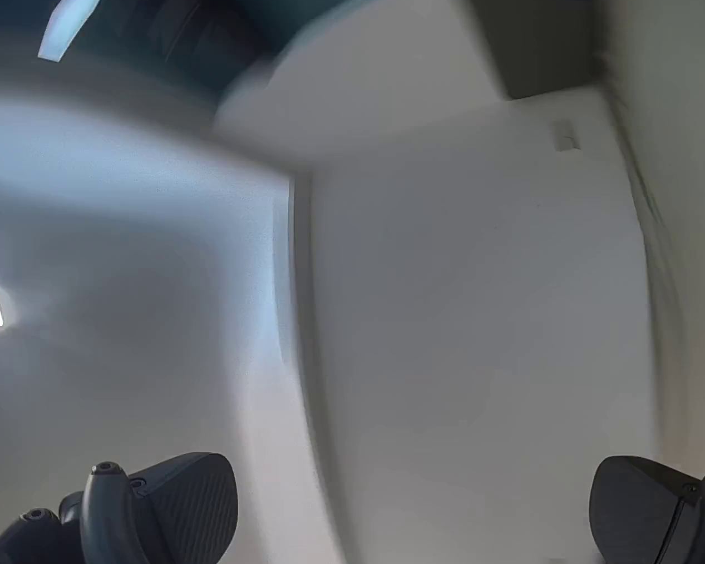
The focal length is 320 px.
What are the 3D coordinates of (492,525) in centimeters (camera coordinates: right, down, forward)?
(66.4, 126.5, 119.3)

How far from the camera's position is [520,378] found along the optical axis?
1.212m

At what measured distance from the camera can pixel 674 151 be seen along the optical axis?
42.9cm

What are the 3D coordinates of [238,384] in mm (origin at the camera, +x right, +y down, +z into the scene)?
(-705, 594, 1788)

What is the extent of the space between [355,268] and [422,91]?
106.6 cm

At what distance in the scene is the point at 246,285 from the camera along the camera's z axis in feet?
6.452

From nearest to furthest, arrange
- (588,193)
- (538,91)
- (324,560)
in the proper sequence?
(588,193) → (538,91) → (324,560)

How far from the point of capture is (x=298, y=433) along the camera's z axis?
6.365 ft

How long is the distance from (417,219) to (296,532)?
2.139 meters

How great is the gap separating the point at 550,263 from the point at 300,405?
172.6 cm

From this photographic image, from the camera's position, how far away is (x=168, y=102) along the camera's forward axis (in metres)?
1.227

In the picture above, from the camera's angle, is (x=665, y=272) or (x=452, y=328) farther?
(x=452, y=328)

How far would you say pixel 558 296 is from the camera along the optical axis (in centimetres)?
113.8

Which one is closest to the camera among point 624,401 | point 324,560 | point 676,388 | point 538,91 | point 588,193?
point 676,388

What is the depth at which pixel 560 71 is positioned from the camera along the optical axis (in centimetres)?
106.6

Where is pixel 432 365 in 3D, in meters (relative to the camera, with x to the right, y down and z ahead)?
(0.396, 0.419, 1.515)

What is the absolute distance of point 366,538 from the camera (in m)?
1.663

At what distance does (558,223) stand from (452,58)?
88.4cm

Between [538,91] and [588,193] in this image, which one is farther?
[538,91]

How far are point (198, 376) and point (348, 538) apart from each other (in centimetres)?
143.0

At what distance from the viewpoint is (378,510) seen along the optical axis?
167.6cm

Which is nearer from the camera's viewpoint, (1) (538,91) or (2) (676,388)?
(2) (676,388)

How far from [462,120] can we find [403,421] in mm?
1679
